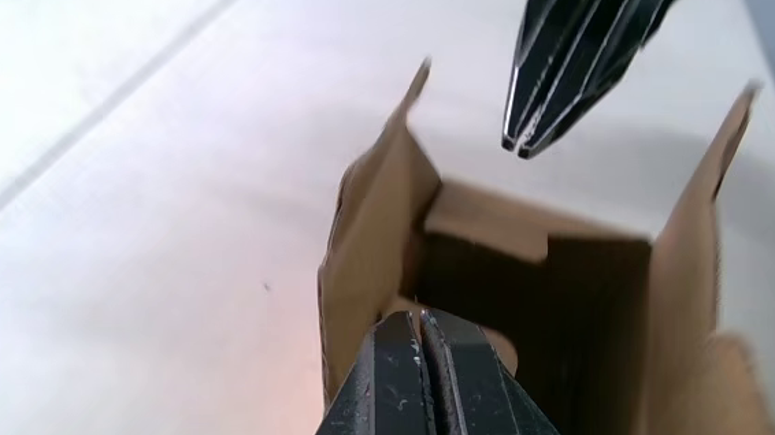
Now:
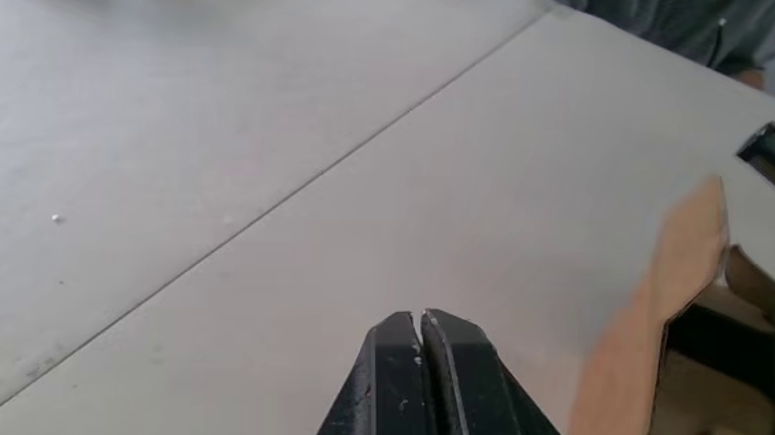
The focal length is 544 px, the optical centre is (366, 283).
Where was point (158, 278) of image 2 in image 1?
out of view
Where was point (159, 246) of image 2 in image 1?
out of view
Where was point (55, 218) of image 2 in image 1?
out of view
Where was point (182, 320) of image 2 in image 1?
out of view
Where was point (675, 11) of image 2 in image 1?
out of view
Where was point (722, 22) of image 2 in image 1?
out of view
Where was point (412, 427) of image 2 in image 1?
on the gripper
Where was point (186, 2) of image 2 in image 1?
out of view
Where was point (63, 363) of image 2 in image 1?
out of view
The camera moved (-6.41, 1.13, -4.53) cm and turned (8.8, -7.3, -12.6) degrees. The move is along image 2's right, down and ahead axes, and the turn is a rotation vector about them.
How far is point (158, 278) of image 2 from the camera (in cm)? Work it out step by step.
Match in image 1: out of view, so can't triangulate
Depth by eye ≈ 23.4 cm
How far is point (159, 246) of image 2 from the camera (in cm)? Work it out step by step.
Match in image 1: out of view, so can't triangulate
Depth by eye ≈ 24.4 cm
